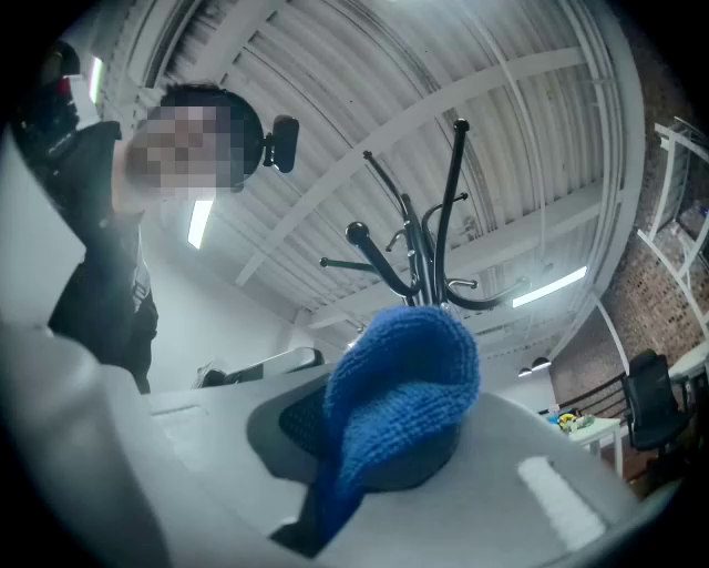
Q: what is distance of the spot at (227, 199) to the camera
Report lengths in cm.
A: Roughly 138.9 cm.
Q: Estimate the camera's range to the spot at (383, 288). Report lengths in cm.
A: Roughly 189.2 cm.
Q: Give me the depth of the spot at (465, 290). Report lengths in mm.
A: Roughly 1766 mm.
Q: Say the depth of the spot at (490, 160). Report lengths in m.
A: Roughly 0.870 m.
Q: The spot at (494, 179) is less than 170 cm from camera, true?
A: Yes.
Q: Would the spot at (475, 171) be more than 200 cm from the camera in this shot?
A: No.
